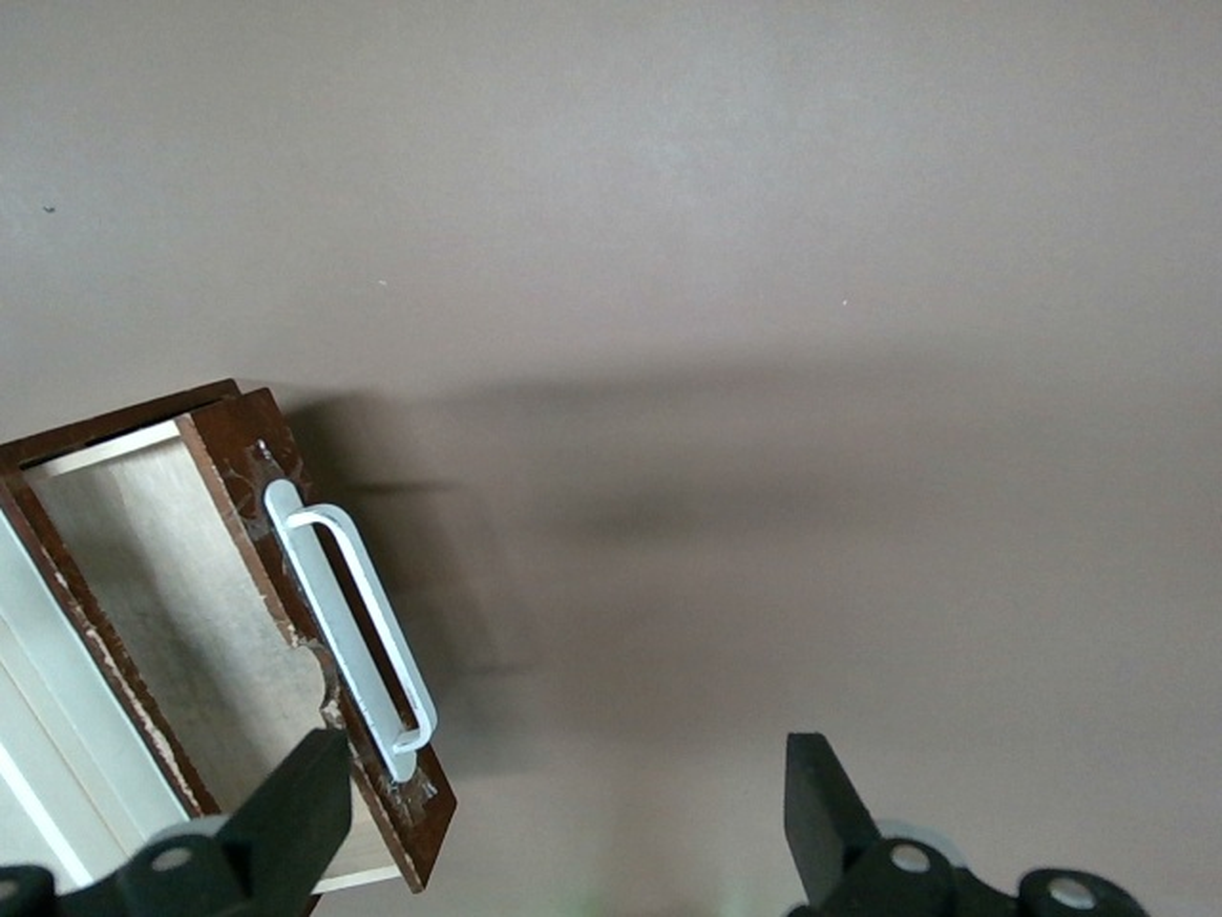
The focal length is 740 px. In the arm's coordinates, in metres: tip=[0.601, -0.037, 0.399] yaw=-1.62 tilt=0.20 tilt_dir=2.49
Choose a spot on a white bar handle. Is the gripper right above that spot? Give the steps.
White bar handle: pixel (350, 631)
Where the gripper would land: (658, 363)
Error right in the picture ~ -0.185 m
Error up in the picture ~ -0.142 m
Picture right, in the arm's axes = (cos(yaw), sin(yaw)) = (cos(-1.62), sin(-1.62)) = (-0.049, -0.999)
Picture up, in the arm's axes = (-sin(yaw), cos(yaw)) = (0.999, -0.049)
Move = error right * picture right + error up * picture up = -0.185 * (-0.049, -0.999) + (-0.142) * (0.999, -0.049) = (-0.133, 0.192) m
Goal = tip + move = (0.601, -0.037) + (-0.133, 0.192) = (0.468, 0.155) m
Length of the move = sqrt((-0.133)**2 + 0.192**2) = 0.234 m
Lined up (within 0.02 m)? 0.234 >= 0.02, so no
